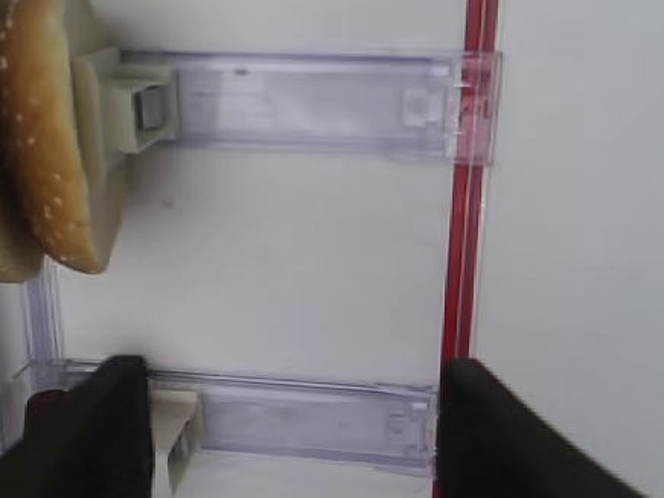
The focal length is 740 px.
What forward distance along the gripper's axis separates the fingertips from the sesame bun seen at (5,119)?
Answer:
~9.3 centimetres
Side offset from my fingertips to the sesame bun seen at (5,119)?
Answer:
7.6 centimetres to the left
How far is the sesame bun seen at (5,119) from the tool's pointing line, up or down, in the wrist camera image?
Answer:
2.4 centimetres up
